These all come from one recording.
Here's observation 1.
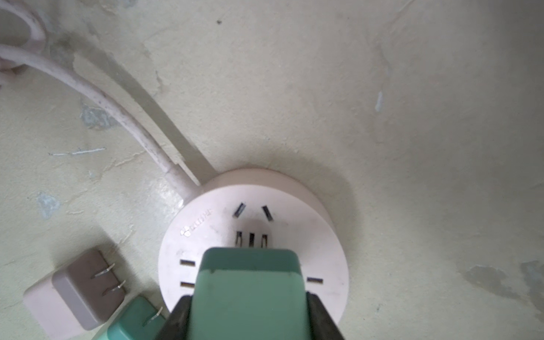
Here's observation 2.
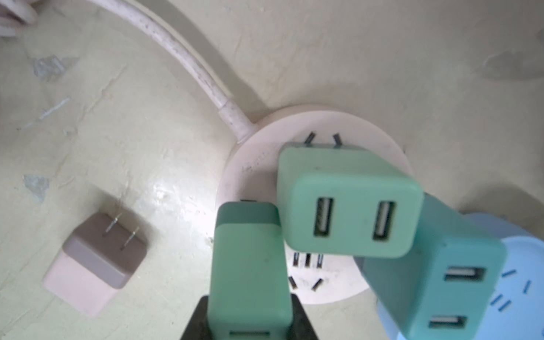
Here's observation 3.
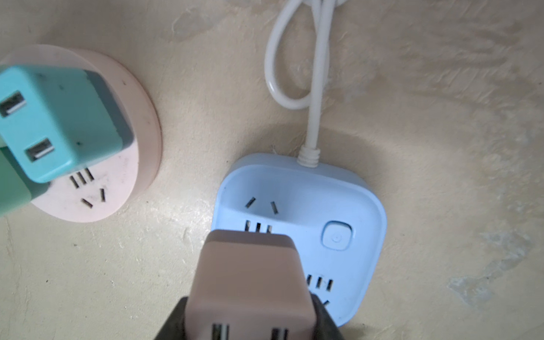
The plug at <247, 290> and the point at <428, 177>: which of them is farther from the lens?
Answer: the point at <428, 177>
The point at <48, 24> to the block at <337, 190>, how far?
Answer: approximately 20.2 centimetres
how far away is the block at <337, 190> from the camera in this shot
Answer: approximately 13.7 centimetres
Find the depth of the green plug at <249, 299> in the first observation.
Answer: approximately 8.4 centimetres
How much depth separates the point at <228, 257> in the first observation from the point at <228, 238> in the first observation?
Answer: approximately 2.5 centimetres
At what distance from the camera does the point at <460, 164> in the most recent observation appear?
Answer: approximately 16.1 centimetres
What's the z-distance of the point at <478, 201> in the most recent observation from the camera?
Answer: approximately 16.8 centimetres
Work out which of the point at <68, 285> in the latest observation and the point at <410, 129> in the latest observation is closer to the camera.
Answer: the point at <410, 129> in the latest observation
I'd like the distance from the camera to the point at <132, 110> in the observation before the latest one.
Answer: approximately 13.6 centimetres
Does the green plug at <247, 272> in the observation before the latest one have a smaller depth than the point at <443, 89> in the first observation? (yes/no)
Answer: yes
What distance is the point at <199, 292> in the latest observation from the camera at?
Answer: approximately 7.4 centimetres
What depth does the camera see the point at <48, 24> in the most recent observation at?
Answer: approximately 14.6 centimetres
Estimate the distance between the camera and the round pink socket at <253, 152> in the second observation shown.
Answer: approximately 11.6 centimetres
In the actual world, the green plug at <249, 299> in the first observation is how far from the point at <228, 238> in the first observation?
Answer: approximately 4.3 centimetres
